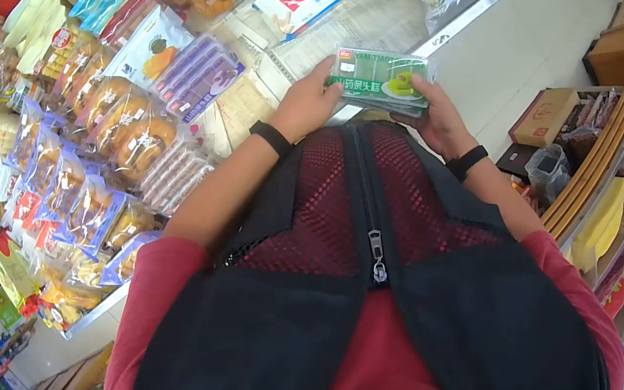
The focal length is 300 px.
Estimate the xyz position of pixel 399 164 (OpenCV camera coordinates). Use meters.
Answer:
(0.085, -0.028, 0.280)

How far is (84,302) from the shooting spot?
1.917 ft

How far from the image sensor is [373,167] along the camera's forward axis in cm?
27.0

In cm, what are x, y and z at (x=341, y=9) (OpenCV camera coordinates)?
(6.4, -35.7, 49.6)

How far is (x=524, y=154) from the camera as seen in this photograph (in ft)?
3.89

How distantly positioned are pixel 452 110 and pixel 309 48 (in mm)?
293

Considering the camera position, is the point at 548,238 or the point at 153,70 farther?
the point at 153,70

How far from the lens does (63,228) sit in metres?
0.44

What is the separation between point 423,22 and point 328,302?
1.857ft

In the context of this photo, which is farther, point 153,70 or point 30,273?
point 30,273

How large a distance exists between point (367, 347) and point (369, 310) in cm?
2.7

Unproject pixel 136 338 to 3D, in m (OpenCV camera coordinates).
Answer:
(-0.146, 0.130, 0.202)

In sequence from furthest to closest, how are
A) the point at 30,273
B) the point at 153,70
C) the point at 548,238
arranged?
the point at 30,273 > the point at 153,70 > the point at 548,238

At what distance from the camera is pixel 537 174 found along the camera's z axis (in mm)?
967

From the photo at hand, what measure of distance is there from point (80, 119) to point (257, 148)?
0.41m

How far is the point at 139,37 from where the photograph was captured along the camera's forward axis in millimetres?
385

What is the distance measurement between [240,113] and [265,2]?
0.22 meters

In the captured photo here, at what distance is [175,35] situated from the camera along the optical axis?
1.383 feet

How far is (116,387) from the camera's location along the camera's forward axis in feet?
0.48

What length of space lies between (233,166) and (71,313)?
0.71m

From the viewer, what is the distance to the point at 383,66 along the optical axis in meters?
0.42

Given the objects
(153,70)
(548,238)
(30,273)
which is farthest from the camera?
(30,273)
